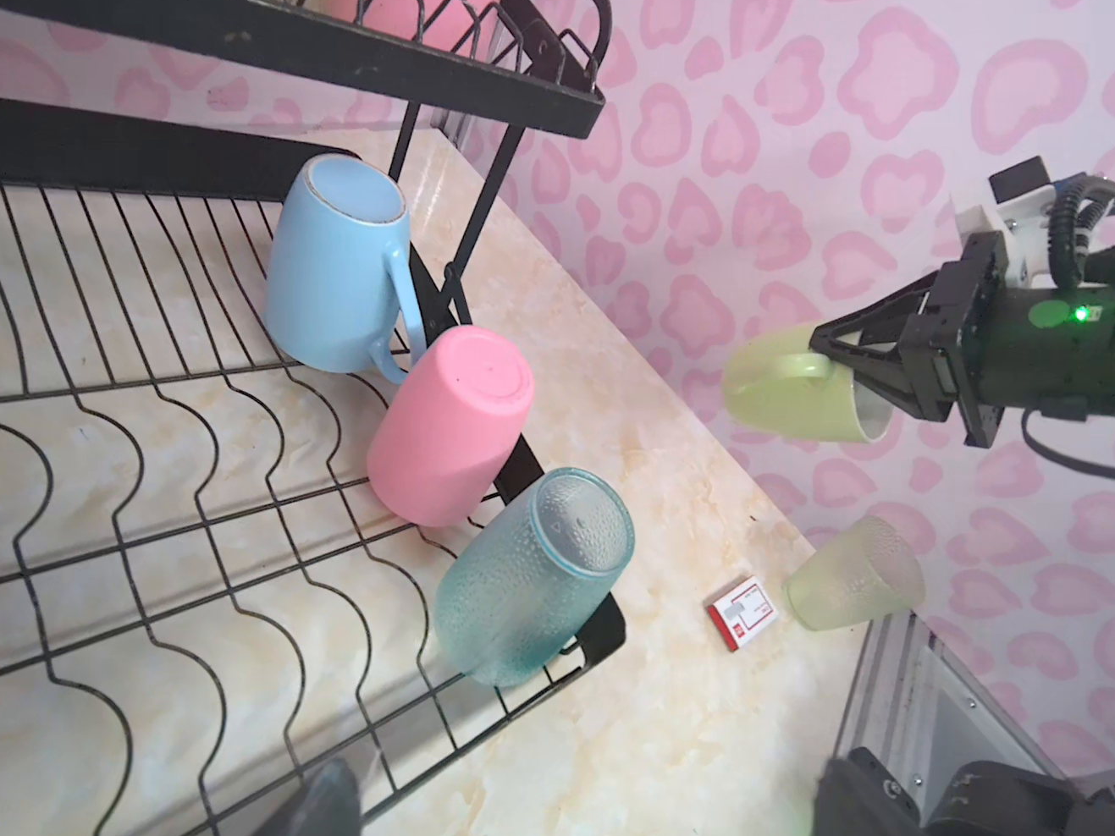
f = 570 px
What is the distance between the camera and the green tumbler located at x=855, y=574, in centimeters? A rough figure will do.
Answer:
It's about 49 centimeters away.
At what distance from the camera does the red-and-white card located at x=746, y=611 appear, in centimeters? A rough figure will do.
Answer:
The red-and-white card located at x=746, y=611 sits about 49 centimeters away.
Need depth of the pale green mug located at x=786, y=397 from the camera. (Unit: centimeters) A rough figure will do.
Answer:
Somewhere near 38 centimeters.
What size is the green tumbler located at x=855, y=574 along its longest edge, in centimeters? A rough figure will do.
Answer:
11 centimeters.
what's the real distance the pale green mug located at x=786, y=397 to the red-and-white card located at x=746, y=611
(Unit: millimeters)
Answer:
Best guess: 195 millimeters.
